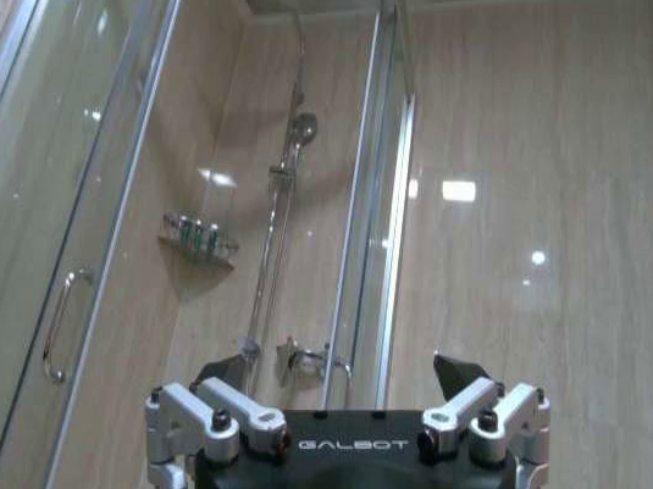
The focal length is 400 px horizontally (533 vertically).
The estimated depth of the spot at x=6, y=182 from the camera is 0.979 m.
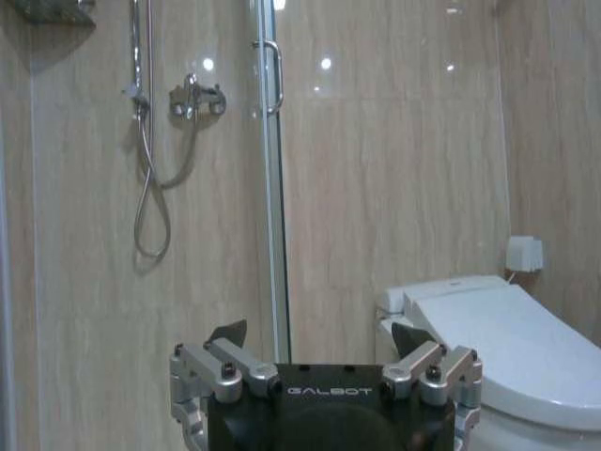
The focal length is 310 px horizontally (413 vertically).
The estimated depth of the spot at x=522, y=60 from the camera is 1.351 m.
